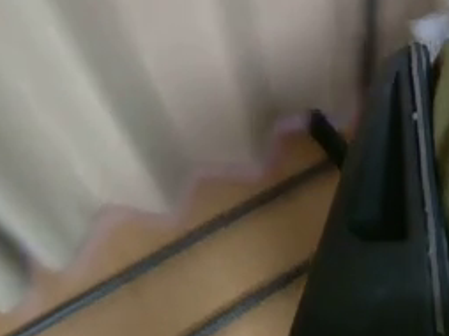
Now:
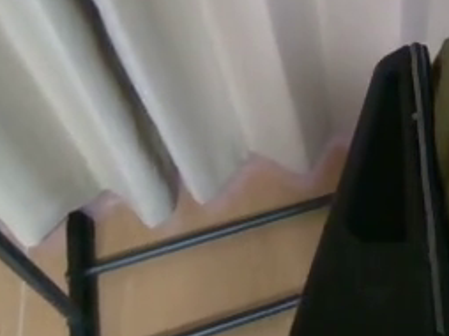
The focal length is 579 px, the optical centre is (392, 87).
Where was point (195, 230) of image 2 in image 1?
[60, 303]
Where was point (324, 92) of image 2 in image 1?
[170, 130]
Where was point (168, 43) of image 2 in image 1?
out of view
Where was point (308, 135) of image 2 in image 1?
[160, 173]
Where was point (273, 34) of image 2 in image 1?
[90, 78]
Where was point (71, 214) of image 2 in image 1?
out of view
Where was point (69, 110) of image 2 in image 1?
out of view
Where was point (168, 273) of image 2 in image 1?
out of view
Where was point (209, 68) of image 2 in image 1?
[29, 128]
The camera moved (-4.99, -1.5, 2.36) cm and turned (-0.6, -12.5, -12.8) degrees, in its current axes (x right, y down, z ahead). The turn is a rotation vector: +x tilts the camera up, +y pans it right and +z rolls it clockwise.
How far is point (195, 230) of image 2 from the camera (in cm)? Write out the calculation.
In image 1: (60, 303)
Lens distortion: too large to triangulate
Depth by eye ≈ 104.5 cm
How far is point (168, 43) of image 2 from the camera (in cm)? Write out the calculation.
In image 1: out of view, so can't triangulate
Depth by eye ≈ 81.8 cm
